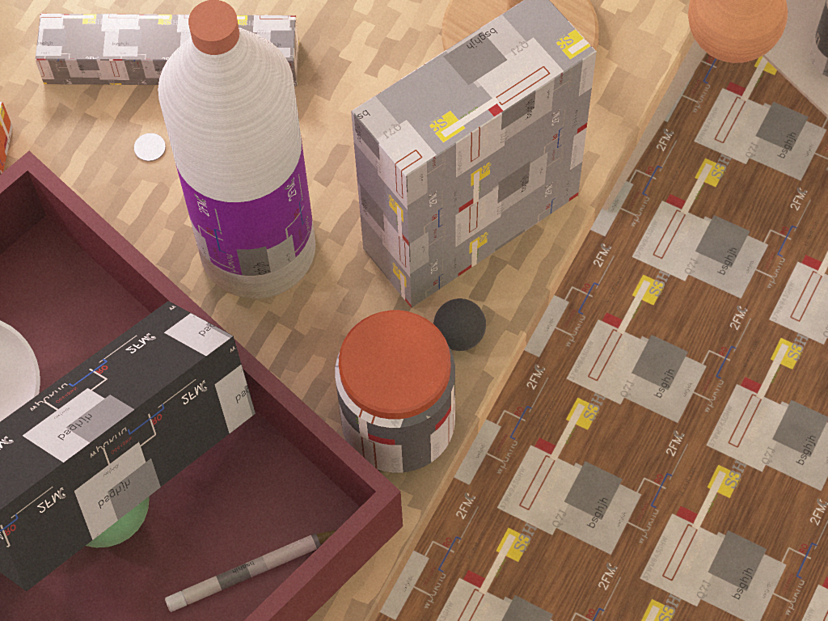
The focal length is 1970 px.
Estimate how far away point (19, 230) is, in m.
1.482
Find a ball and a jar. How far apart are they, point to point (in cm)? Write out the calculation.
Ball: at (461, 323), depth ≈ 141.9 cm
Jar: at (396, 390), depth ≈ 131.4 cm
Gap across the image ≈ 6.4 cm
Depth gap = 141.9 - 131.4 = 10.5 cm
Distance = sqrt(gap across the image^2 + depth gap^2) = sqrt(6.4^2 + 10.5^2) = 12.3 cm
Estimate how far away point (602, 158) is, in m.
1.515
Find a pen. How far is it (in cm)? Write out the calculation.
Pixel: (247, 571)
Opposite edges: (167, 605), (333, 533)
Span in pixels = sqrt((333 - 167)^2 + (605 - 533)^2) = 181 px
True span ≈ 12.5 cm
Distance = focal length * true span / span in pixels = 1970 * 12.5 / 181 = 136.0 cm
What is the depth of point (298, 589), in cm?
129.9
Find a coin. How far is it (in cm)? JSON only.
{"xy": [149, 147], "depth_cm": 152.3}
